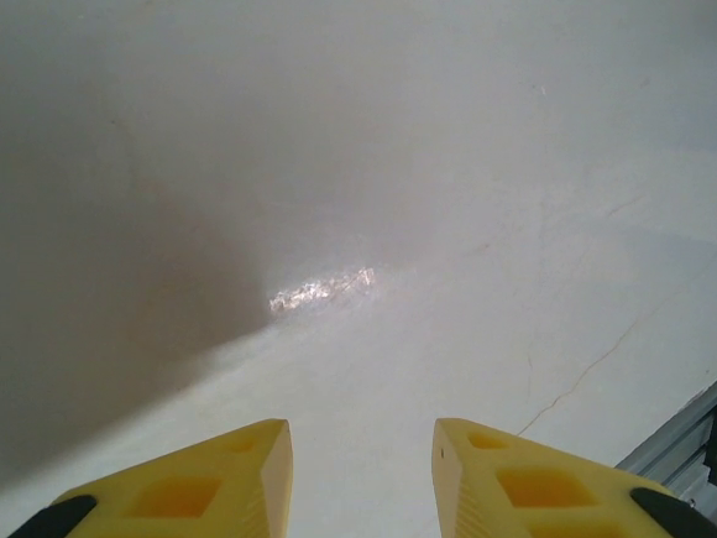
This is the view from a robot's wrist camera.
Does the surface at (83, 79) sit beyond the 0.14 m mark from the camera? Write 1 for yes and 0 for no.
0
Camera distance of the surface at (267, 88)? Use a full sentence.
The range from the camera to the surface at (267, 88) is 0.096 m.
Which one is farther, camera-wise: the surface at (460, 179) or the surface at (242, 492)? Use a full sentence.
For the surface at (460, 179) versus the surface at (242, 492), the deeper object is the surface at (460, 179).
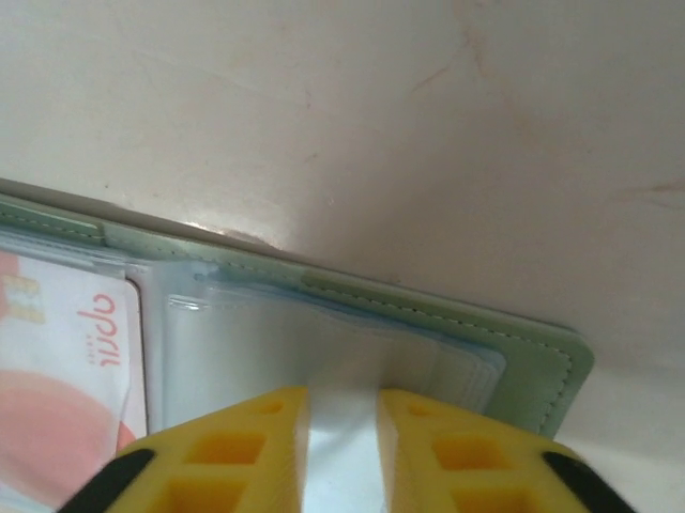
Does the surface at (209, 385) sit beyond the 0.063 m mark from the camera? Write 1 for yes and 0 for no.
1
Camera distance of the surface at (378, 447)? Use a full sentence.
The range from the camera to the surface at (378, 447) is 0.095 m.
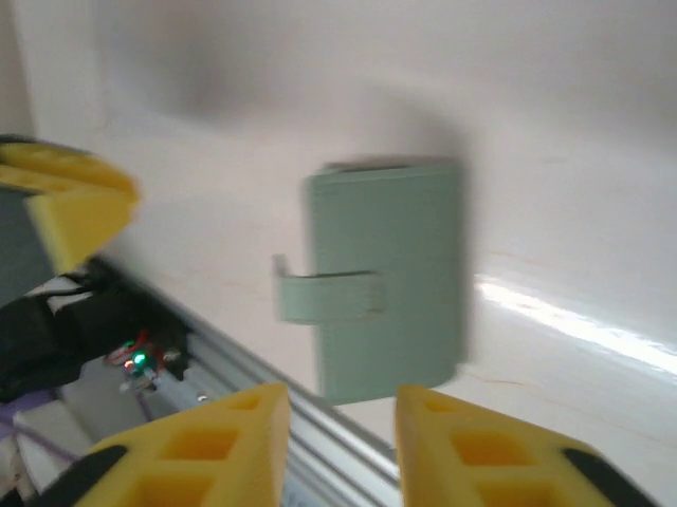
Does the surface at (644, 286) sit beyond the 0.09 m mark from the camera? Write 1 for yes and 0 for no.
1
Camera distance of the surface at (571, 315)? Use a full sentence.
The range from the camera to the surface at (571, 315) is 0.174 m.
